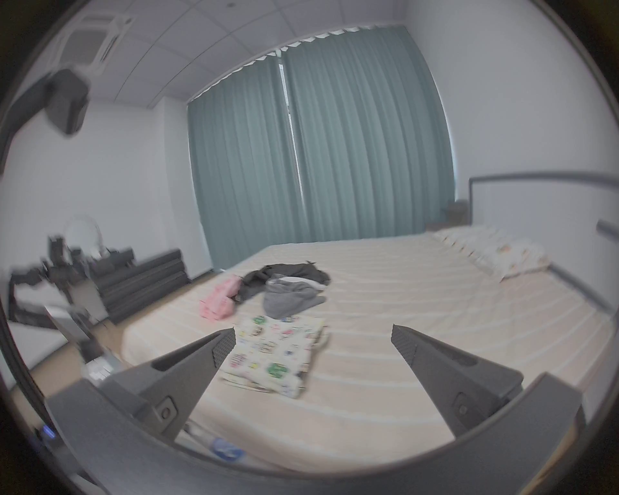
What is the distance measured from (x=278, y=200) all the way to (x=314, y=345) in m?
1.72

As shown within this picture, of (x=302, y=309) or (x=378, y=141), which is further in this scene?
(x=378, y=141)

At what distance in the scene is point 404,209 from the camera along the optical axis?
1.55 m

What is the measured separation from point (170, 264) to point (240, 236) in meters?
1.05

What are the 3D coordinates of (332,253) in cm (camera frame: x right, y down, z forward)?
(16.8, 3.8, 120.1)

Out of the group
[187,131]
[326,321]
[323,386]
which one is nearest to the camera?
[323,386]

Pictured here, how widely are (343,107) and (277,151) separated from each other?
2.803ft

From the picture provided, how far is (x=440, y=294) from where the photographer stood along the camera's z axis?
504 millimetres

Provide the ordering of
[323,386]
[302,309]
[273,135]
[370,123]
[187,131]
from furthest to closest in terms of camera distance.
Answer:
[187,131] > [273,135] > [370,123] > [302,309] > [323,386]

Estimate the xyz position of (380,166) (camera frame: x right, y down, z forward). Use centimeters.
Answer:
(71.2, -81.0, 148.5)

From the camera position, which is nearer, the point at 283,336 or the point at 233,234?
the point at 283,336

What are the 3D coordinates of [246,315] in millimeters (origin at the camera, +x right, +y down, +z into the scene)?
(-238, 259, 590)

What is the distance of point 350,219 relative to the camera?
1.72 metres

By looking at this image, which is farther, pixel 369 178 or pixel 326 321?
pixel 369 178

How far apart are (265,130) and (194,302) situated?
1.90 metres

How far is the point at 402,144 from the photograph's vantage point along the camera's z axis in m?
1.36

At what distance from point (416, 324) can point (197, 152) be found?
118.77 inches

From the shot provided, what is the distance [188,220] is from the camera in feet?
6.84

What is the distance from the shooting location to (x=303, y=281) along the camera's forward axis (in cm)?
66.8

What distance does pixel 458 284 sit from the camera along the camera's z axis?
523 mm

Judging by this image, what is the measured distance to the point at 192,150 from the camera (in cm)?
200.3

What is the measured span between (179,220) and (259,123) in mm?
1673

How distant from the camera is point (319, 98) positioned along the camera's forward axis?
1.40 meters
